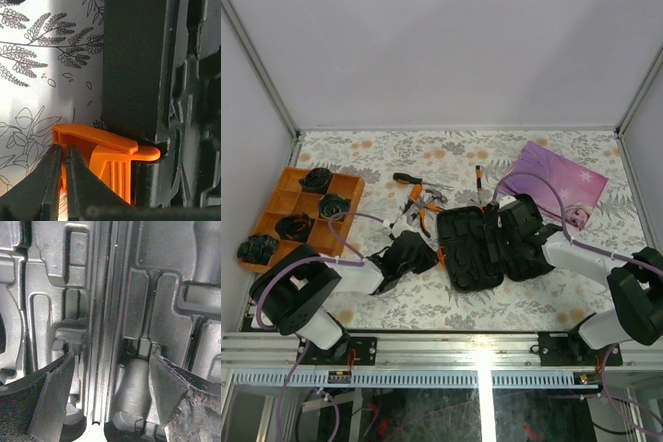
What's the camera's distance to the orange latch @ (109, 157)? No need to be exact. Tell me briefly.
Its depth is about 13 centimeters.
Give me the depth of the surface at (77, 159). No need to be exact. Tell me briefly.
Its depth is about 12 centimeters.
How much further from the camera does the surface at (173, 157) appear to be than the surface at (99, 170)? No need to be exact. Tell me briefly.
2 centimeters, approximately.
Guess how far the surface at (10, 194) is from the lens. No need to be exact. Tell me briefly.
8 centimeters or so.
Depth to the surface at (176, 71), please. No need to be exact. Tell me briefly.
The surface at (176, 71) sits about 13 centimeters away.
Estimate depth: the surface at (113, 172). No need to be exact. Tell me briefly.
Somewhere near 13 centimeters.
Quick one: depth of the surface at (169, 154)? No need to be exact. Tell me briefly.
14 centimeters from the camera.
